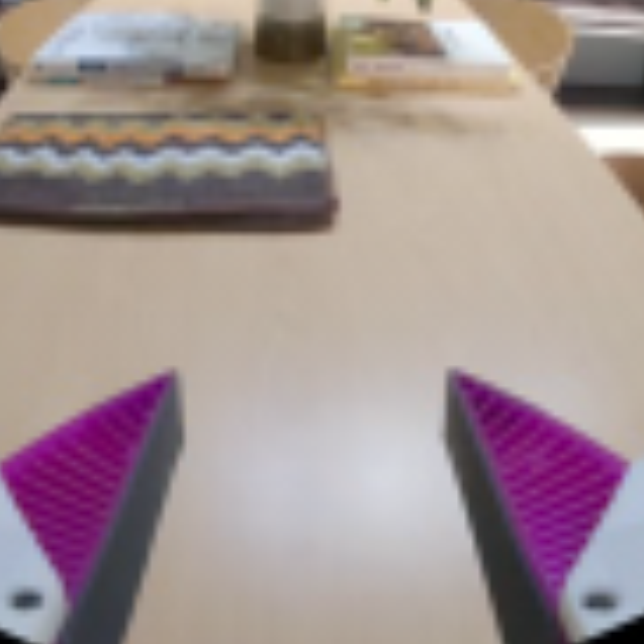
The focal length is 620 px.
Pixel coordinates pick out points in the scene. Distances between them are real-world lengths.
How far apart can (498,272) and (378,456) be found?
7.44 inches

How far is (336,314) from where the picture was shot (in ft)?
1.39

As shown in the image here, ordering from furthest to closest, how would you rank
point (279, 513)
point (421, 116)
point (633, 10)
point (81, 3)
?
point (633, 10) → point (81, 3) → point (421, 116) → point (279, 513)

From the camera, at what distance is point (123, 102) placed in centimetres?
63.7

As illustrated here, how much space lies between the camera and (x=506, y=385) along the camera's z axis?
1.247 feet

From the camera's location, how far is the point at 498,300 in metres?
0.43

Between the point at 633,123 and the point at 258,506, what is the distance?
254.9 centimetres

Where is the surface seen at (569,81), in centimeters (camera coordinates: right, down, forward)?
(111.5, -100.3, 243.9)

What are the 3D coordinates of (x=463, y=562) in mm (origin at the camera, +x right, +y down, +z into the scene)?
(70, 128, 295)

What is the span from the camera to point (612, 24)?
192.2 cm

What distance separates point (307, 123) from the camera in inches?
22.74

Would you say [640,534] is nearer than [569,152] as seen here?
Yes

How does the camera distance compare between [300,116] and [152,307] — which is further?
[300,116]

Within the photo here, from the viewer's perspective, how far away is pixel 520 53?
3.395ft

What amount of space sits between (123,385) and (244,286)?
0.386ft

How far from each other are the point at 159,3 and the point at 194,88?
39.0 centimetres

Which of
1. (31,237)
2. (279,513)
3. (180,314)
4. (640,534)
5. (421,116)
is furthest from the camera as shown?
(421,116)

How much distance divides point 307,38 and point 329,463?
1.881ft

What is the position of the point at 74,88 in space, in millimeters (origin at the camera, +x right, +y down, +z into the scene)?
(-299, -265, 660)

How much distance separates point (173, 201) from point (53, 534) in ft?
1.36

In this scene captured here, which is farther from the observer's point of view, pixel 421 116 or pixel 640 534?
pixel 421 116

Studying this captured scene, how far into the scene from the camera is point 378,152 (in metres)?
0.58

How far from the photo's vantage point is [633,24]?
1.93 meters
